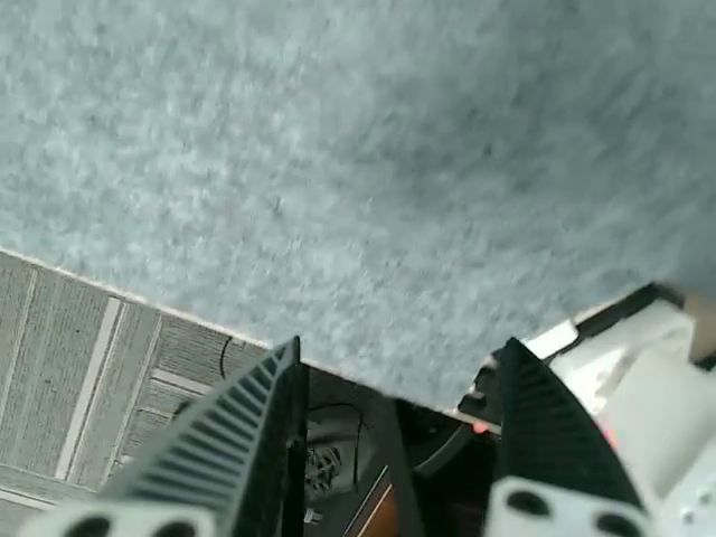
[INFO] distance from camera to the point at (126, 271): 180 mm
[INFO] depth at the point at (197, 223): 176 mm
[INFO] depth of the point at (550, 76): 170 mm
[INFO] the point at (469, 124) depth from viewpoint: 174 mm
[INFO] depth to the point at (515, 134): 178 mm
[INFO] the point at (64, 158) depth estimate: 159 mm
